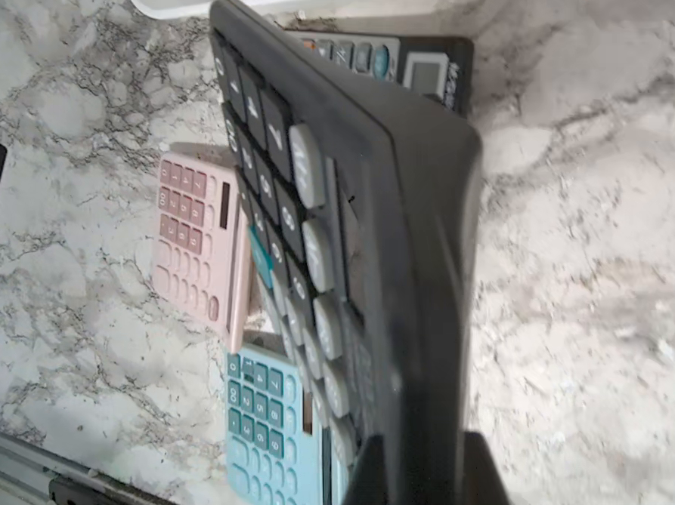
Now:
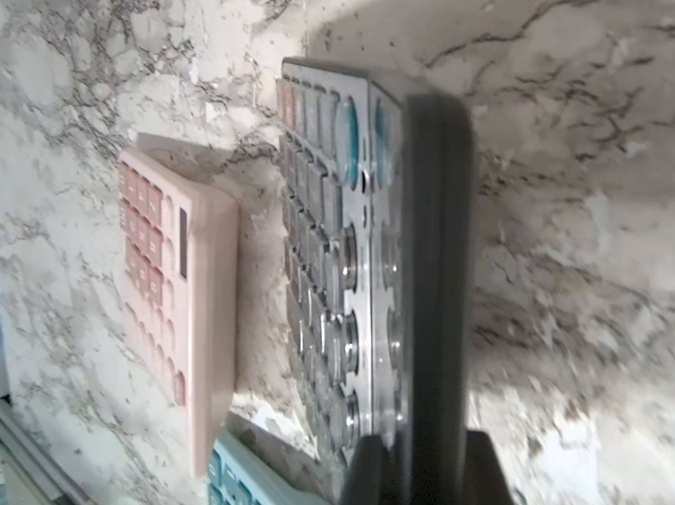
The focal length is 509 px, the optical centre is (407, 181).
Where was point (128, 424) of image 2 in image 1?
[141, 379]
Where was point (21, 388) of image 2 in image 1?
[11, 394]
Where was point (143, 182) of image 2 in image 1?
[186, 170]
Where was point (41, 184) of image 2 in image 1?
[60, 199]
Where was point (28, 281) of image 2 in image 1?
[33, 287]
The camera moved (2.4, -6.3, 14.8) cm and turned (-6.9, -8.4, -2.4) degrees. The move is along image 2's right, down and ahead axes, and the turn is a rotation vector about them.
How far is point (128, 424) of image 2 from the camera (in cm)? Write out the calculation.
In image 1: (141, 379)
Lens distortion: small, but non-square pixels can throw off triangulation
Depth ≈ 36.4 cm
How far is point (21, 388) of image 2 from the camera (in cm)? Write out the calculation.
In image 1: (11, 394)
Lens distortion: small, but non-square pixels can throw off triangulation
Depth ≈ 52.1 cm
